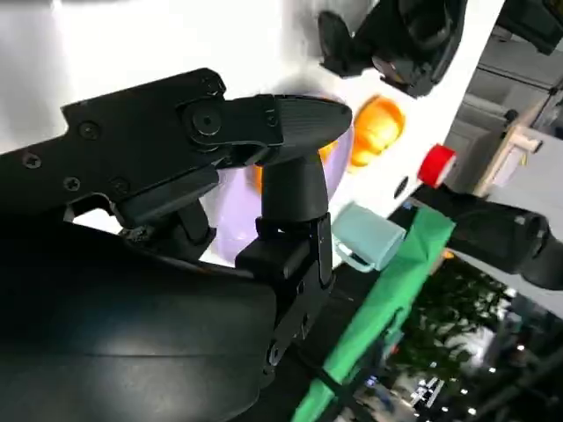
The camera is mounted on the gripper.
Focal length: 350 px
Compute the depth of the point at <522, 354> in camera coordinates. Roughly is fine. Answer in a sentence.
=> From the viewpoint of this photo, the point at <522, 354> is 4.2 m away.
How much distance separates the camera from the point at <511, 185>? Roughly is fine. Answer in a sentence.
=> In camera coordinates, the point at <511, 185> has a depth of 2.2 m.
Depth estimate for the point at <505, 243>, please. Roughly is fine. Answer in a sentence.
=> The depth of the point at <505, 243> is 1.4 m.
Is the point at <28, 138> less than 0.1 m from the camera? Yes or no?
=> No.
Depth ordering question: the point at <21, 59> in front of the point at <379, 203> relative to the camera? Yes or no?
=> Yes.
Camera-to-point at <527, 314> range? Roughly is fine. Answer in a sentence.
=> The estimated depth of the point at <527, 314> from the camera is 4.2 m.
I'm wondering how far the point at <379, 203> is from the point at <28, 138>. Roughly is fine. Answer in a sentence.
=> The 3D distance between the point at <28, 138> and the point at <379, 203> comes to 0.6 m.
